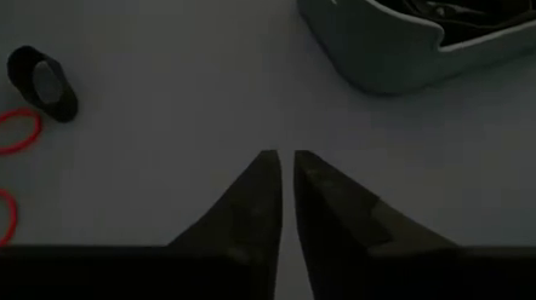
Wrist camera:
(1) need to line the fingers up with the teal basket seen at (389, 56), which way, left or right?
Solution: right
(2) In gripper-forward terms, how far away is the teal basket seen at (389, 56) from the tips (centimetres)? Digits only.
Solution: 10.2
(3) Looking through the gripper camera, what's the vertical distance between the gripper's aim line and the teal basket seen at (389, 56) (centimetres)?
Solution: 0.5 up
